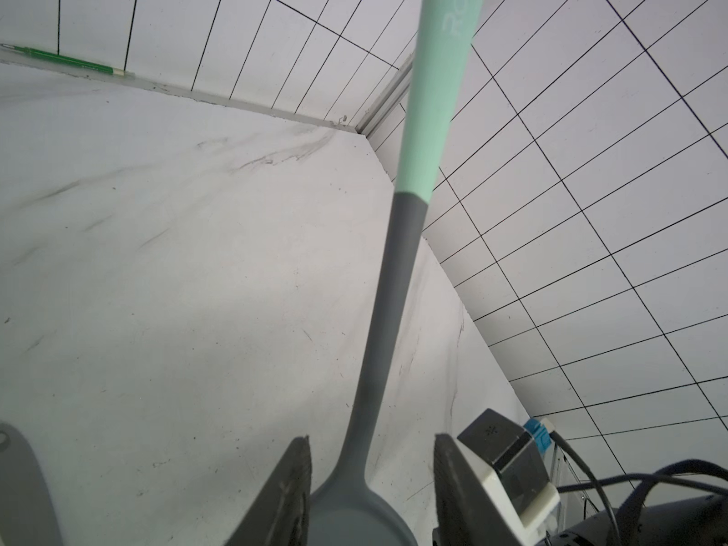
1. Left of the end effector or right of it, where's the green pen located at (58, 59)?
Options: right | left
left
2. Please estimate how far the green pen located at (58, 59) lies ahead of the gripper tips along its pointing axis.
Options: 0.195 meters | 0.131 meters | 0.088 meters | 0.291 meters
0.291 meters
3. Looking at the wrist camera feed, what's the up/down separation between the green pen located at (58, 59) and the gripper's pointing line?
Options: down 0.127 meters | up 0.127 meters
up 0.127 meters
